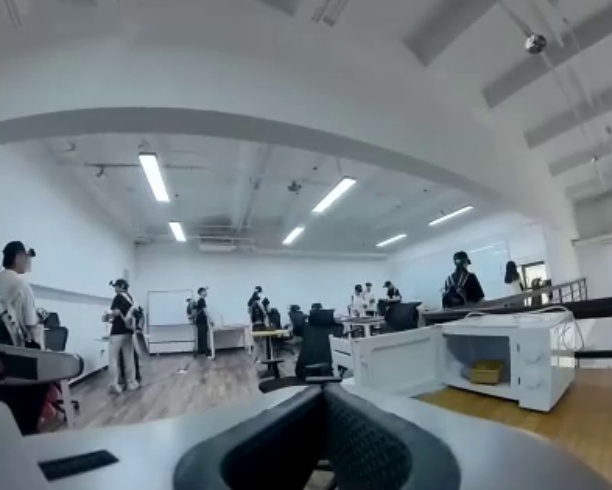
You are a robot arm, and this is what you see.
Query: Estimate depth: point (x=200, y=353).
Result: 206.2 in
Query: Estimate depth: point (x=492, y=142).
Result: 97.6 in
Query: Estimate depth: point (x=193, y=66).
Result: 47.0 in
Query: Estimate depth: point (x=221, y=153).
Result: 135.7 in
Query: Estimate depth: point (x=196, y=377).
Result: 139.2 in
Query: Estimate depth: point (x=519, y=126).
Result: 118.3 in
